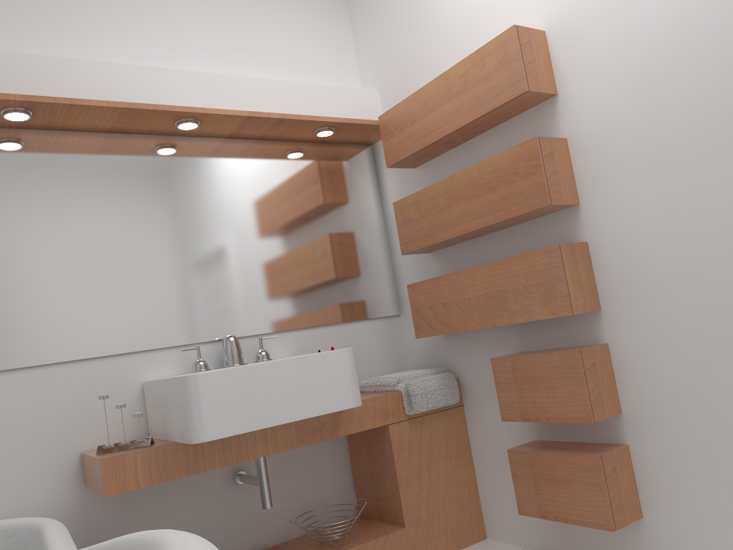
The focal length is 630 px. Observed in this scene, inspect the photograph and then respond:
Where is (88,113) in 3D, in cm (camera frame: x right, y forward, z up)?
(-103, 234, 60)

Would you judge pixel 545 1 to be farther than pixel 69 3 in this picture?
No

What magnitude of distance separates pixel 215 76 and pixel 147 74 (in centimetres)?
29

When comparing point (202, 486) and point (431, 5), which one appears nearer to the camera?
point (202, 486)

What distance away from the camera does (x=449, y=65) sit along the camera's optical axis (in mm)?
2755

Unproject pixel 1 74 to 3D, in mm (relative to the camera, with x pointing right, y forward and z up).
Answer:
(-1297, 2253, 710)

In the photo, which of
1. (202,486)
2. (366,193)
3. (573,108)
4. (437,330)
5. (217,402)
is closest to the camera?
(217,402)

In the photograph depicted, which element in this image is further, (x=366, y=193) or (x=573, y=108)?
(x=366, y=193)

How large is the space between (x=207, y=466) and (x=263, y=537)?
61 cm

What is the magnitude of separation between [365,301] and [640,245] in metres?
1.37

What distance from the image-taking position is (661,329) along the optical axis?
2.04 m

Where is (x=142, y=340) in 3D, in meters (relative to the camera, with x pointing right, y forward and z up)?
(-0.87, 2.48, -0.26)

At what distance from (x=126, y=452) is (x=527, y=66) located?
189cm

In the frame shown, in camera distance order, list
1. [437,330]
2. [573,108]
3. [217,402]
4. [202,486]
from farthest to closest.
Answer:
[437,330]
[202,486]
[573,108]
[217,402]

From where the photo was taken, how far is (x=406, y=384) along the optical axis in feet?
8.81

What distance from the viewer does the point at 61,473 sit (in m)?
2.26

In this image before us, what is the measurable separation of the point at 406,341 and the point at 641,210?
4.62 ft

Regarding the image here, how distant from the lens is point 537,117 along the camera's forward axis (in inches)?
93.9

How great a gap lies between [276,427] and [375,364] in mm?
817

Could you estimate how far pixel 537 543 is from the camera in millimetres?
2549

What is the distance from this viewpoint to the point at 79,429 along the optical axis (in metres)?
2.31

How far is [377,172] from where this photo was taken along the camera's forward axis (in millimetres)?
3256

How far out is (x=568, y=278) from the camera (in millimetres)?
2155
